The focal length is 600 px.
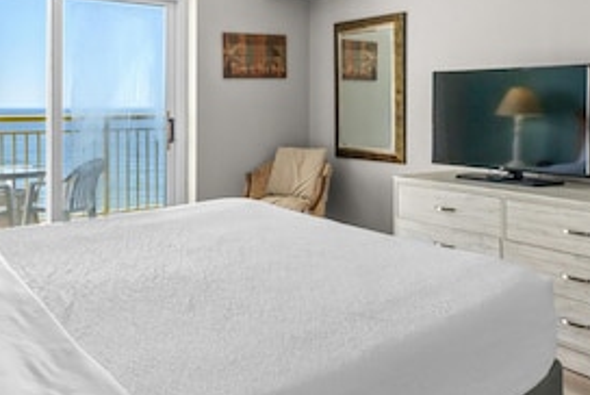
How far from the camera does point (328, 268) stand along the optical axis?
82.9 inches

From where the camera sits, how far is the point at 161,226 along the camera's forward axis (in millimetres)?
2728

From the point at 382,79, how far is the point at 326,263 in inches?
112

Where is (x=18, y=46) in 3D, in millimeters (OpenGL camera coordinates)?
(-1992, 1103, -4246)

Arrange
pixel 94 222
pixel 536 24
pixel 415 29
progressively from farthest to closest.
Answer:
pixel 415 29, pixel 536 24, pixel 94 222

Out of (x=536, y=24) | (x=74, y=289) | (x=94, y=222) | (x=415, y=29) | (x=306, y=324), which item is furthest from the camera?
(x=415, y=29)

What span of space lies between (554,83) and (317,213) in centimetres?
213

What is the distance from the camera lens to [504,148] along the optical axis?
138 inches

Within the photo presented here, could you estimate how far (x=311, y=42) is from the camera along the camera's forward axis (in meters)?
5.36

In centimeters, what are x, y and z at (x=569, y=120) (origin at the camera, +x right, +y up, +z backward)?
(150, 43, -318)

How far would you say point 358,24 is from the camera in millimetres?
4810

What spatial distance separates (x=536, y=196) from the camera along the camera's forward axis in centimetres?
309

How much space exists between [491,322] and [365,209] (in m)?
3.28

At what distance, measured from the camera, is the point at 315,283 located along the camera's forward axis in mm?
1949

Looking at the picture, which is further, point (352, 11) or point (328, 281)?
point (352, 11)

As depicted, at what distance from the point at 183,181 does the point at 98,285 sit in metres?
3.12

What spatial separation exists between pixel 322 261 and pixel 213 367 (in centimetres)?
88

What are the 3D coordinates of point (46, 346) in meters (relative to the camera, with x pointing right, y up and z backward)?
(-0.56, -0.33, -1.42)

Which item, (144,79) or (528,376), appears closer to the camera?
(528,376)

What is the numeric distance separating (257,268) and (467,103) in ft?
7.12

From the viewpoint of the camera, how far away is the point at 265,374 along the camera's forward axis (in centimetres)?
134

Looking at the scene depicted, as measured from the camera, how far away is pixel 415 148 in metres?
4.50

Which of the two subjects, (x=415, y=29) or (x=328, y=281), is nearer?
(x=328, y=281)
